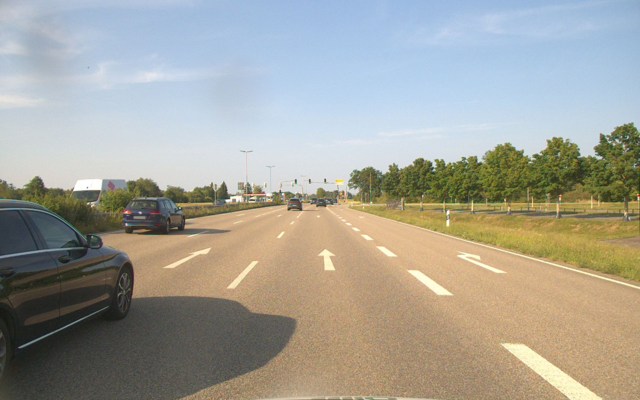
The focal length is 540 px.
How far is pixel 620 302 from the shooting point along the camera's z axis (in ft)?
27.0

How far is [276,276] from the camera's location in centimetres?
1056

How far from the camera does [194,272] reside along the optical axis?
11.0 m

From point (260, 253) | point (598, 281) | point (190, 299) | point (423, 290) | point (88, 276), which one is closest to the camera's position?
point (88, 276)

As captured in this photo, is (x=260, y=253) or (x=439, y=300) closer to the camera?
(x=439, y=300)

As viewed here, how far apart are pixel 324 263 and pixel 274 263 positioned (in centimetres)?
118

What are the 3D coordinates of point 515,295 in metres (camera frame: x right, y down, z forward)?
(3.08, 1.52, 8.71)

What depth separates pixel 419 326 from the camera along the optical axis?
6528mm

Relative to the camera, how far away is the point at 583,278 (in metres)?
10.7

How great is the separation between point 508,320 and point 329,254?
27.2 ft

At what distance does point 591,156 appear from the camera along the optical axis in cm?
4848

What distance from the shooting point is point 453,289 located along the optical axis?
9154 millimetres

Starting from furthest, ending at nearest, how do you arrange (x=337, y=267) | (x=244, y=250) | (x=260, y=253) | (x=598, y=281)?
1. (x=244, y=250)
2. (x=260, y=253)
3. (x=337, y=267)
4. (x=598, y=281)

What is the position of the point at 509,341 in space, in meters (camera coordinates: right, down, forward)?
(1.96, 1.47, 5.72)

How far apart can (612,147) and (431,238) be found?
1338 inches

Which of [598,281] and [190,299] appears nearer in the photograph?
[190,299]

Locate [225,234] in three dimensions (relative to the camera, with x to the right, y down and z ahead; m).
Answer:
(-4.11, 1.49, 22.09)

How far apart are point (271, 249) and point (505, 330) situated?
1028 cm

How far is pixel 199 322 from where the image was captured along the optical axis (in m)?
6.58

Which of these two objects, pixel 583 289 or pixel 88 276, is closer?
pixel 88 276

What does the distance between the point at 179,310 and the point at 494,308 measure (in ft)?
14.5

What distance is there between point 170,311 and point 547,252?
446 inches

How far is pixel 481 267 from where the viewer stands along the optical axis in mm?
12261
